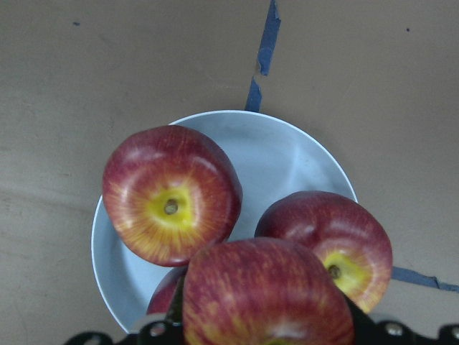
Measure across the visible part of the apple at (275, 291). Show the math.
Real size ≈ 5.4 cm
Opposite edges: (183, 291), (339, 291)
Apparent size = 339 - 183 = 156 px
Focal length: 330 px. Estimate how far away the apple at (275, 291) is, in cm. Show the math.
Distance = focal length × real size / apparent size = 330 × 5.4 / 156 = 11.4 cm
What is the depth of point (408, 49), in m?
0.237
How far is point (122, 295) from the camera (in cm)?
23.2
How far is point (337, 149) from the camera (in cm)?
24.1
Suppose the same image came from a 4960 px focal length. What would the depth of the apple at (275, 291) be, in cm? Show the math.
Distance = focal length × real size / apparent size = 4960 × 5.4 / 156 = 171.7 cm
